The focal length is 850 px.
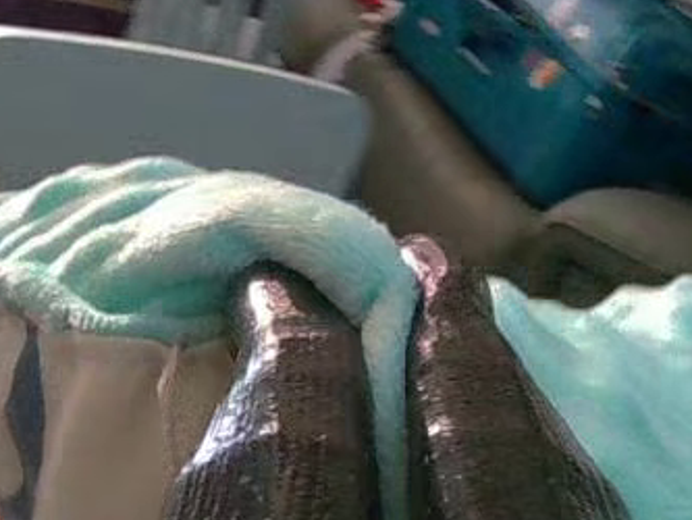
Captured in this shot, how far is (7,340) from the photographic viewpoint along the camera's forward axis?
14.1 cm

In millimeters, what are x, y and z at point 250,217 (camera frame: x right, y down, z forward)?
(-11, -5, 98)

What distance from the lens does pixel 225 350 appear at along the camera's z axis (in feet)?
0.34

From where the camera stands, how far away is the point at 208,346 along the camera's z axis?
0.10 metres

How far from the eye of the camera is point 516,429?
0.07 m

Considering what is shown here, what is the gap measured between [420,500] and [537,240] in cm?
102.9

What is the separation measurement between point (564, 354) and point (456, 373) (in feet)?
0.22

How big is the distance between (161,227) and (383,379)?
4.5cm

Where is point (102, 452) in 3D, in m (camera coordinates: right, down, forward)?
(-0.034, 0.027, 0.116)

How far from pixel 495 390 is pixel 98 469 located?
6.9 cm

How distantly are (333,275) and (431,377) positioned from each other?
0.066ft

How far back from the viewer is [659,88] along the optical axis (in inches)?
41.88

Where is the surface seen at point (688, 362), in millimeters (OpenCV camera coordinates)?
(56, 17, 142)

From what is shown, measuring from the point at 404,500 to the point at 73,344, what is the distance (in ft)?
0.20

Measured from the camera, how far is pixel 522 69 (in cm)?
121.4

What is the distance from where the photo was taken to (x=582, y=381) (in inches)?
5.01

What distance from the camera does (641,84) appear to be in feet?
3.48

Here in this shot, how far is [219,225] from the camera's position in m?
0.10
